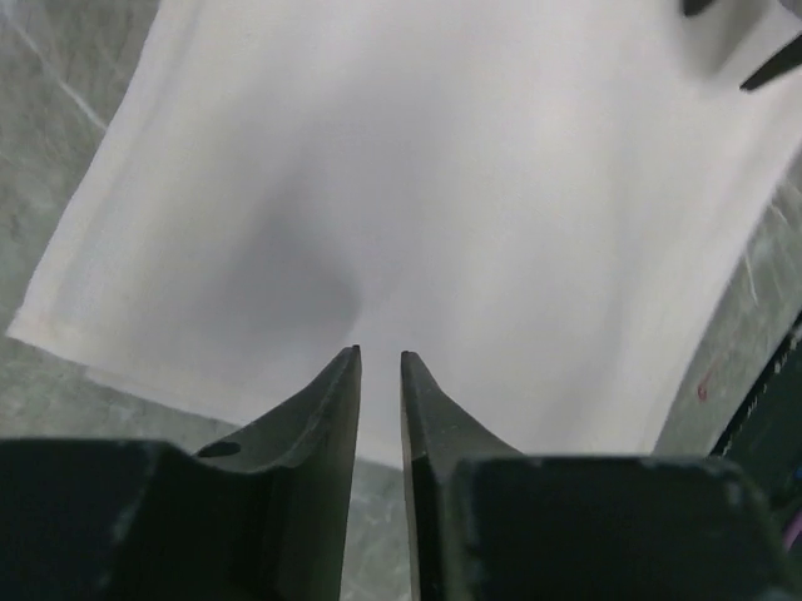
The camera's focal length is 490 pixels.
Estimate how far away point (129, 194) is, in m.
0.163
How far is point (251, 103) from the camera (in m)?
0.166
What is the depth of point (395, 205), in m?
0.184
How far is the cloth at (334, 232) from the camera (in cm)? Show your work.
True size ≈ 29.8 cm
Edge pixels: (57, 232), (749, 232)
Apparent size = 749 − 57 = 692 px
Distance = focal length × true size ÷ apparent size = 490 × 29.8 ÷ 692 = 21.1 cm
